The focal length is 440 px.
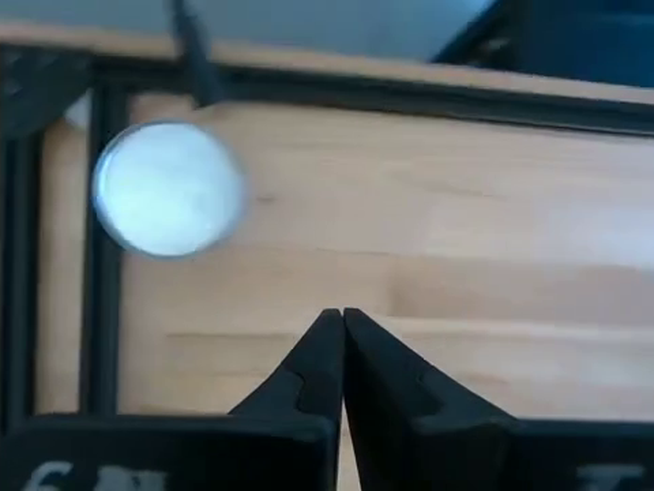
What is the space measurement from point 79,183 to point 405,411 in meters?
0.296

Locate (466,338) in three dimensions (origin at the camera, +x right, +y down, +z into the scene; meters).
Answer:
(0.105, 0.071, 0.340)

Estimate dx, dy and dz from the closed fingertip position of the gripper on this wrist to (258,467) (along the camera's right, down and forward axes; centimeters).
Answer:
(-0.8, -0.2, -7.4)

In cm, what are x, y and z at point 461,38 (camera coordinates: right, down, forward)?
(26.9, -41.6, 90.8)

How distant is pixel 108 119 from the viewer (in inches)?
10.77

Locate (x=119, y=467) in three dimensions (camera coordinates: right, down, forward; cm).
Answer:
(-1.7, 1.8, 3.5)

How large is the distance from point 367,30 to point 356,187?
95.3cm

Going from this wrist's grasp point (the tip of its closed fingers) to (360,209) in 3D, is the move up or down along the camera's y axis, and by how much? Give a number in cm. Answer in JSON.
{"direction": "up", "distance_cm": 4.6}

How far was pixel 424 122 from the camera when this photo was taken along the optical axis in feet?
1.068

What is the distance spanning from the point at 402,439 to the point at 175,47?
29.3 cm

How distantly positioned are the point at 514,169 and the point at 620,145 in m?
0.089

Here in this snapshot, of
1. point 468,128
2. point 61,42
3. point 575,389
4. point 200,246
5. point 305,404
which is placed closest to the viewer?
point 305,404

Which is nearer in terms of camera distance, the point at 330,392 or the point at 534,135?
the point at 330,392

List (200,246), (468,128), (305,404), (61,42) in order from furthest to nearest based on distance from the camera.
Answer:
(468,128) > (61,42) > (200,246) > (305,404)

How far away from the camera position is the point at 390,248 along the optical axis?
32.7 cm

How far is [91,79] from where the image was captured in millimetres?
266

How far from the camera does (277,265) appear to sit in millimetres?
313

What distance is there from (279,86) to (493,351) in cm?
25.0

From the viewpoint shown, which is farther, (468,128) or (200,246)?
(468,128)

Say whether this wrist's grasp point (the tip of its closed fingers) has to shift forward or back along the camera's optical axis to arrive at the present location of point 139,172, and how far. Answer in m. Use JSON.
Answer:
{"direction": "forward", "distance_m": 0.095}

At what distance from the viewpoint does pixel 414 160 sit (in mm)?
326

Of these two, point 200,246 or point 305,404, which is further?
point 200,246

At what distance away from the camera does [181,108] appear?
0.296 m

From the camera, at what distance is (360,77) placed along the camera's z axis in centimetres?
30.0

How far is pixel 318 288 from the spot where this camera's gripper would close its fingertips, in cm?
21.0

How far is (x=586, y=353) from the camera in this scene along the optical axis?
1.172ft

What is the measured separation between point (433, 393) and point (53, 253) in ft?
0.983
